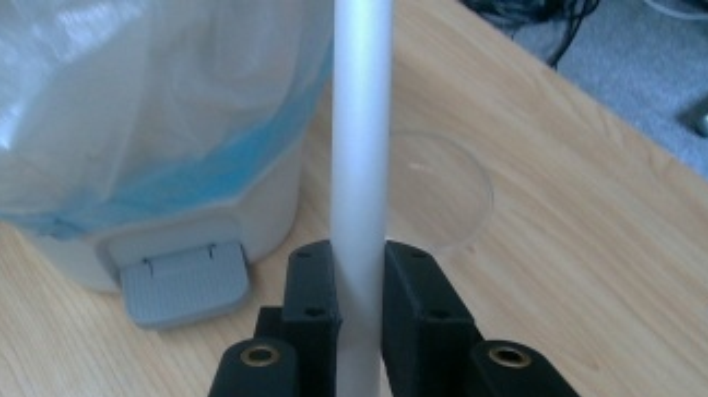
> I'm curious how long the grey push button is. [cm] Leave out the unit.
6.5
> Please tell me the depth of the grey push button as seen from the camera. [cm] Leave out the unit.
25.9
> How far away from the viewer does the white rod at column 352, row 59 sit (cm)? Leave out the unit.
9.3
